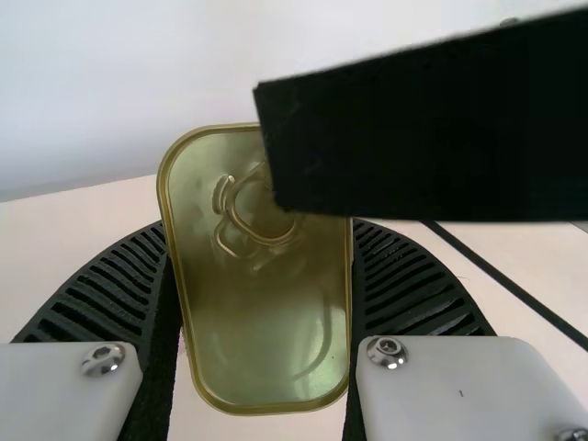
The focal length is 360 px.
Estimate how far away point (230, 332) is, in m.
0.10
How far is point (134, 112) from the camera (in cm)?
44.4
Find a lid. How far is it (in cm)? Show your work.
Location: (266, 322)
Endpoints: (238, 124), (292, 411)
Size in pixels = sqrt((292 - 238)^2 + (411 - 124)^2) = 292 px
Real size ≈ 8.6 cm
Depth = focal length * real size / size in pixels = 360 * 8.6 / 292 = 10.6 cm
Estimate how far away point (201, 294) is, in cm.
10.3
